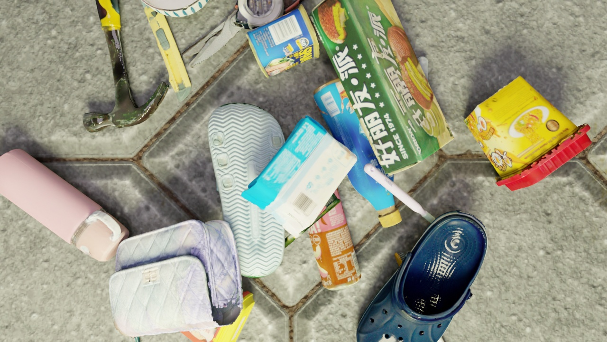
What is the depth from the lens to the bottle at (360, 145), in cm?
61.8
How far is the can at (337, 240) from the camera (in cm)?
62.4
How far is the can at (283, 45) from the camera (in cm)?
59.8
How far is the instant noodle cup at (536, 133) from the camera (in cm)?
59.9
